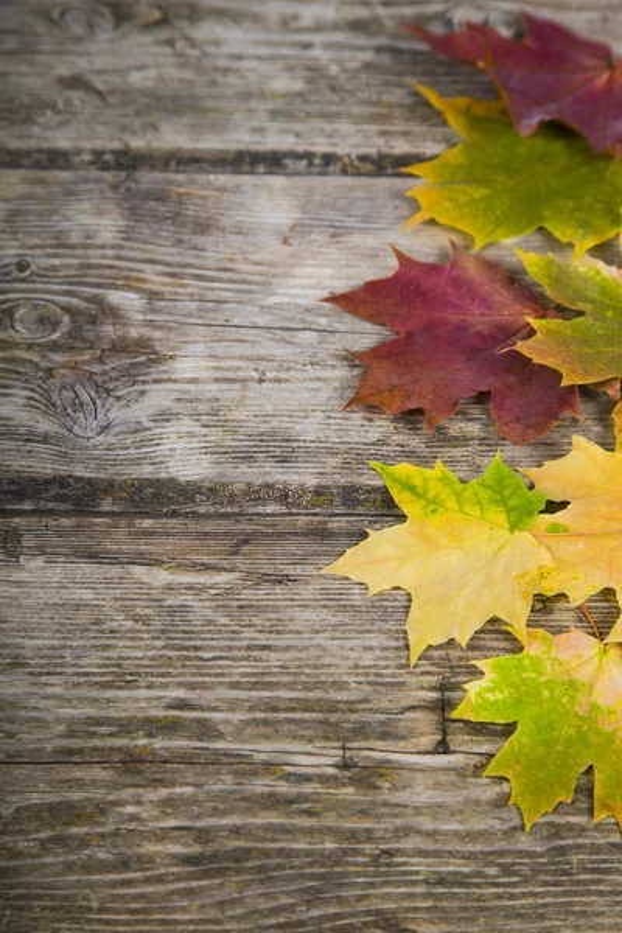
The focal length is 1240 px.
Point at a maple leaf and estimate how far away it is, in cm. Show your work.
Position in the image: (456, 345)
Endpoints: (356, 290), (577, 414)
Size in pixels = √((577 − 356)² + (414 − 290)²) = 253 px
Actual size ≈ 11.8 cm
Depth = focal length × actual size ÷ size in pixels = 1240 × 11.8 ÷ 253 = 57.8 cm
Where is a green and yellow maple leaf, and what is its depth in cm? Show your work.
Position in the image: (454, 551)
Endpoints: (322, 571), (529, 534)
Size in pixels = √((529 − 322)² + (571 − 534)²) = 210 px
Actual size ≈ 8.8 cm
Depth = focal length × actual size ÷ size in pixels = 1240 × 8.8 ÷ 210 = 52.0 cm
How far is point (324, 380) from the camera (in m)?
0.58
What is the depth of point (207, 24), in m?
0.71
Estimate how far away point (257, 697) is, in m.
0.51
